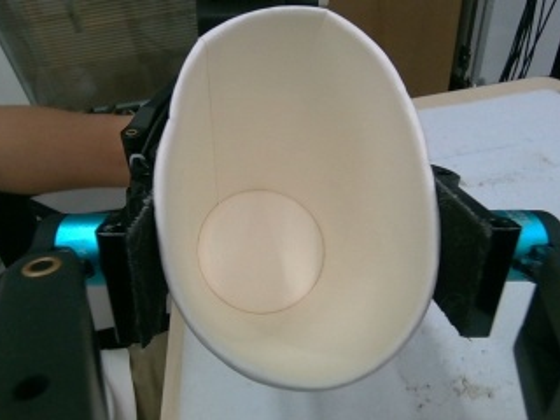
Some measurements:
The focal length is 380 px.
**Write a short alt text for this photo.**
Empty paper cup held between gripper jaws

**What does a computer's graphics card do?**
It processes and renders the images that are shown on the screen.

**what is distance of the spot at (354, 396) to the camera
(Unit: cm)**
23.1

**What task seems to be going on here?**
A gripper seems to be picking up or holding a paper cup.

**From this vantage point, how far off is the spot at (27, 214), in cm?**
43.2

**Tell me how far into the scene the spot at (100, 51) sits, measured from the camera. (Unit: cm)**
169.9

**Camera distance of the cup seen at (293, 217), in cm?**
15.4

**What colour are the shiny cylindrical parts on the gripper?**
Bright blue

